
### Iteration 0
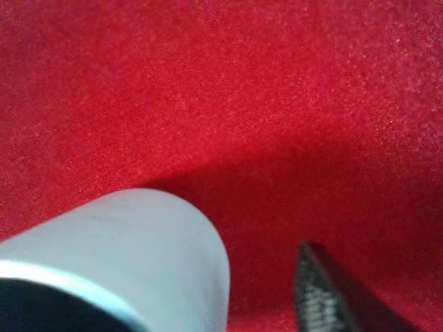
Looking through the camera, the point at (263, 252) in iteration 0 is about 17 cm away.

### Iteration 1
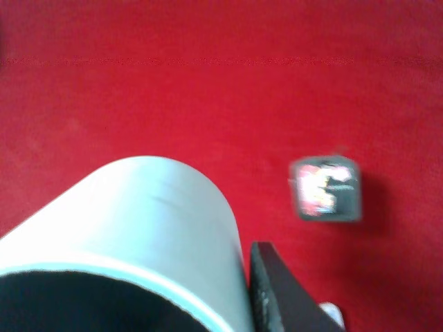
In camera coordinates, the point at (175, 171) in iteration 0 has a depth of 18 cm.
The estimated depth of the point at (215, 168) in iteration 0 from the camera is 17 cm.
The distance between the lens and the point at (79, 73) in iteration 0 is 17 cm.
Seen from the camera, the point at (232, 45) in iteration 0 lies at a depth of 17 cm.
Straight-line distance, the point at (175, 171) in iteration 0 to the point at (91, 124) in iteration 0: 4 cm.
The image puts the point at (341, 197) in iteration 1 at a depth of 28 cm.
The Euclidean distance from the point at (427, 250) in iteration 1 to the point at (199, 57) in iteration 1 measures 25 cm.
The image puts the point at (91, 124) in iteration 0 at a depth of 18 cm.
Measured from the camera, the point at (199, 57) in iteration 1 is 37 cm away.
